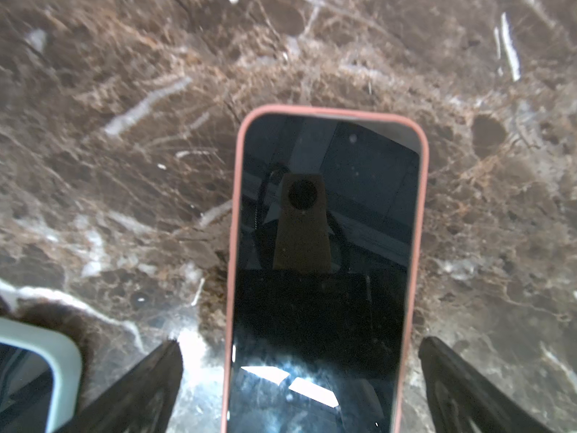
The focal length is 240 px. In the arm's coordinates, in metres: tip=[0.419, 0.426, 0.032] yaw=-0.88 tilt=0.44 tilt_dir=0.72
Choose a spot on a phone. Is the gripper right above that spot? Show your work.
Phone: at (332, 169)
Where the gripper would land: (302, 342)
Error right in the image ~ 0.011 m
Error up in the image ~ 0.066 m
Image right, in the arm's axes = (cos(yaw), sin(yaw)) = (cos(-0.88), sin(-0.88)) = (0.637, -0.771)
Image up, in the arm's axes = (-sin(yaw), cos(yaw)) = (0.771, 0.637)
Move = error right * image right + error up * image up = 0.011 * (0.637, -0.771) + 0.066 * (0.771, 0.637) = (0.058, 0.034) m
New position = tip + move = (0.419, 0.426) + (0.058, 0.034) = (0.477, 0.460) m
Length of the move = sqrt(0.058**2 + 0.034**2) = 0.067 m
Lined up (within 0.02 m)? 0.067 >= 0.02, so no
